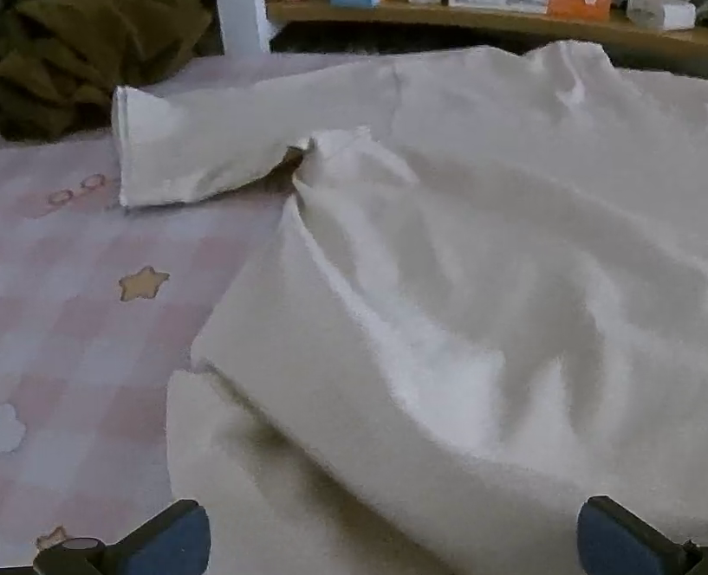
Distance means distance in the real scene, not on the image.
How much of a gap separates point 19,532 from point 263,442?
3.71 inches

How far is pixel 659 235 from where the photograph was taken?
302 mm

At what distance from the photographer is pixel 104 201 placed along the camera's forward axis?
365mm

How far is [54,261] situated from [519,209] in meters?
0.245

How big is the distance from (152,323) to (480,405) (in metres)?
0.145

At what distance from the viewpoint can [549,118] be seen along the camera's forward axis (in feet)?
1.357

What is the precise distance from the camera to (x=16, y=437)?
8.87 inches

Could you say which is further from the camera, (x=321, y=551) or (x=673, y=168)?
(x=673, y=168)

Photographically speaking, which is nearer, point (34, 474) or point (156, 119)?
point (34, 474)

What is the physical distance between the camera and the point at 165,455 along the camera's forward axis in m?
0.214

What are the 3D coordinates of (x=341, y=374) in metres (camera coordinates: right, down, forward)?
(-0.004, 0.029, 0.218)

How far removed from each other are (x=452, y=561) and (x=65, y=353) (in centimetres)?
18.8

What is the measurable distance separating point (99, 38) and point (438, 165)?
0.956 feet

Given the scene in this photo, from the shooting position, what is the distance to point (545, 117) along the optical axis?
16.28 inches

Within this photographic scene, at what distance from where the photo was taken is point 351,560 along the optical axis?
0.579 ft

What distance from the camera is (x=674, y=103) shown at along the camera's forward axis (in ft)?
1.424

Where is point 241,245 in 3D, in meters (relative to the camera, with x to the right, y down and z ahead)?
(-0.055, -0.021, 0.315)

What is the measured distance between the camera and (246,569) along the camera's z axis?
176 millimetres

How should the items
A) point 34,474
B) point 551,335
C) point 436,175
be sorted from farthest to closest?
point 436,175 → point 551,335 → point 34,474

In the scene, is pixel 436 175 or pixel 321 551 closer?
pixel 321 551

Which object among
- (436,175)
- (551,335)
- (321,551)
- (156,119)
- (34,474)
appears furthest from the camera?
(156,119)

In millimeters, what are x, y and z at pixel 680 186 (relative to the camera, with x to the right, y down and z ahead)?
(190, -63, 343)

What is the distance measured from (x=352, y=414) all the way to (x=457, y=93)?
12.18 inches
